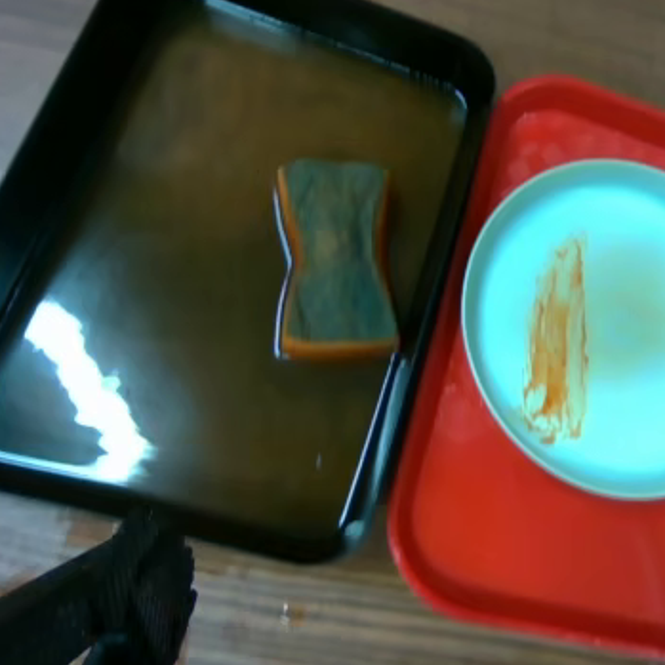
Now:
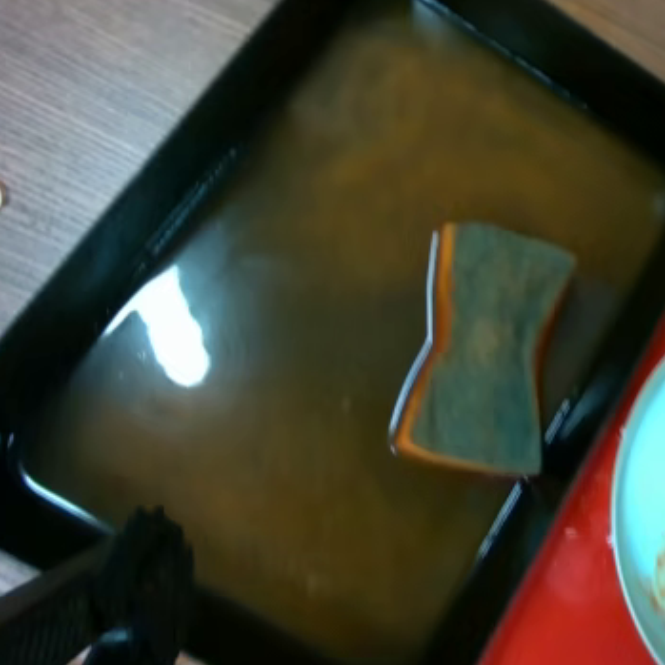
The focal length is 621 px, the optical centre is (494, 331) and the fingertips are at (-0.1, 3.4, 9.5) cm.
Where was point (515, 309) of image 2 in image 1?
[346, 217]
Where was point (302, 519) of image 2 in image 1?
[221, 428]
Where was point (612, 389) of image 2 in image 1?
[443, 261]
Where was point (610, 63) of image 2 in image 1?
[380, 18]
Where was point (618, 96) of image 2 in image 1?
[391, 40]
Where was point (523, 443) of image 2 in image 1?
[378, 315]
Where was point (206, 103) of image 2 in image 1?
[44, 122]
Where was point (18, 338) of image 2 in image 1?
out of view
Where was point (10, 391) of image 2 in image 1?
out of view
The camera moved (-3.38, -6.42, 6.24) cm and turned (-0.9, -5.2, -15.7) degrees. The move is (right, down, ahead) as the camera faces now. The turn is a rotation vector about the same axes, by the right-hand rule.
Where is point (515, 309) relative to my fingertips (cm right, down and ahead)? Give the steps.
Same point in image 1: (346, 217)
Lens distortion: small
Corrected for the turn = (346, 217) rotated by (0.9, 5.2, 15.7) degrees = (440, 181)
Disparity in y = 181 − 309 = -128 px
Pixels from centre = 181 − 331 = -150 px
Depth = (focal length × move down − pixels from centre × move ahead) / disparity = (621 × (-6.42) − (-150) × 6.24) / (-128) = (-3986.82 − (-936)) / (-128) = -3050.82 / (-128) = 23.8 cm
Right of the camera = (x − centre x) × depth / focal length = (515 − 494) × 23.8 / 621 = 0.8 cm
Down from the camera = (y − centre y) × depth / focal length = (309 − 331) × 23.8 / 621 = -0.8 cm
Offset = (right, down, depth) − fingertips = (0.8, -0.8, 23.8) − (-0.1, 3.4, 9.5) = (0.9, -4.2, 14.3) cm
Would the fingertips close on that exact spot? no
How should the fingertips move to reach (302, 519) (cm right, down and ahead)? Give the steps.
Same point in image 1: (221, 428)
Lens distortion: small
Corrected for the turn = (221, 428) rotated by (0.9, 5.2, 15.7) degrees = (272, 348)
Disparity in y = 348 − 519 = -171 px
Pixels from centre = 348 − 331 = 17 px
Depth = (focal length × move down − pixels from centre × move ahead) / disparity = (621 × (-6.42) − 17 × 6.24) / (-171) = (-3986.82 − 106.08) / (-171) = -4092.9 / (-171) = 23.9 cm
Right of the camera = (x − centre x) × depth / focal length = (302 − 494) × 23.9 / 621 = -7.4 cm
Down from the camera = (y − centre y) × depth / focal length = (519 − 331) × 23.9 / 621 = 7.2 cm
Offset = (right, down, depth) − fingertips = (-7.4, 7.2, 23.9) − (-0.1, 3.4, 9.5) = (-7.3, 3.8, 14.4) cm
Would the fingertips close on that exact spot? no
